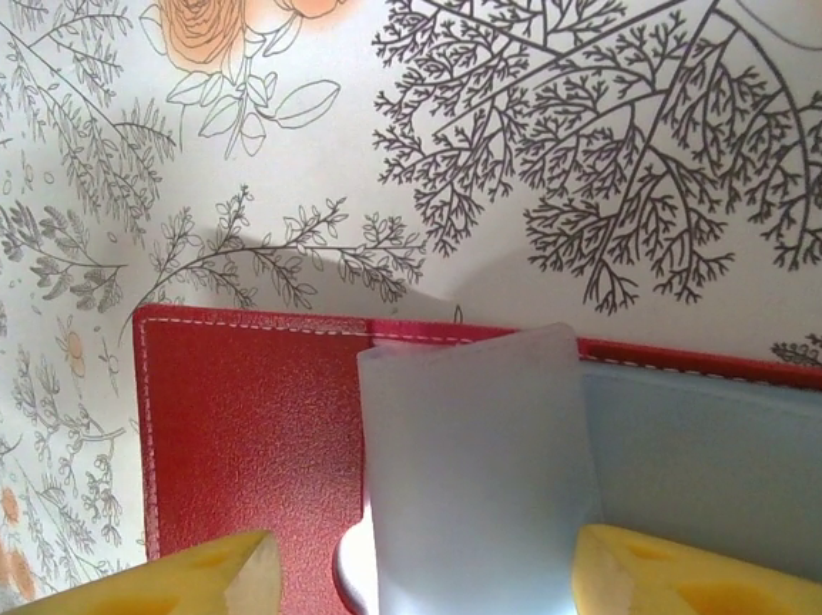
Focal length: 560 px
Along the gripper's forward direction, how far do the fingertips have left to the red card holder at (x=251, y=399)? 30 millimeters
In the wrist camera image, what side-to-side and up-down translation aligns the tool tip with the red card holder? left 36 millimeters, up 12 millimeters
